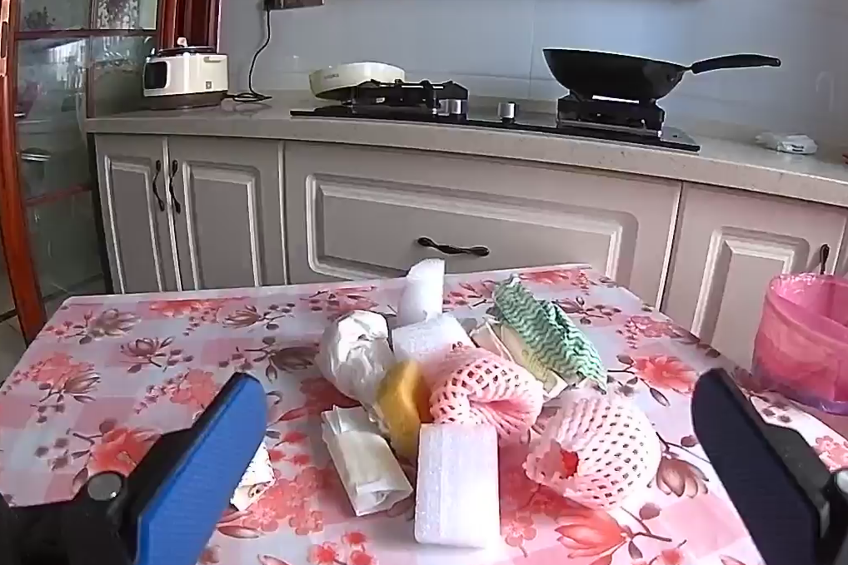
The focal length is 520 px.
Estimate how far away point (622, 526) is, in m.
0.31
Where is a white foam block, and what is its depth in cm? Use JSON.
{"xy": [456, 457], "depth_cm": 31.2}
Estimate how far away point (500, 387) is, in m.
0.36
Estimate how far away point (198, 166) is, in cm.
105.0
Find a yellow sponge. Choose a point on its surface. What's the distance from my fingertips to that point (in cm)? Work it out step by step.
Where the fingertips would meet: at (478, 367), depth ≈ 13.1 cm
Yellow sponge: at (401, 400), depth ≈ 35.2 cm
Forward = object depth − fingertip depth = 35.2 − 13.1 = 22.1 cm
Right of the fingertips ≈ -5.6 cm
Down from the fingertips ≈ 8.5 cm
Distance = √(forward² + right² + down²) = √(22.1² + (-5.6)² + 8.5²) = 24.3 cm
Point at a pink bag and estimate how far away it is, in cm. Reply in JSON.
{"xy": [831, 337], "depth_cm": 43.2}
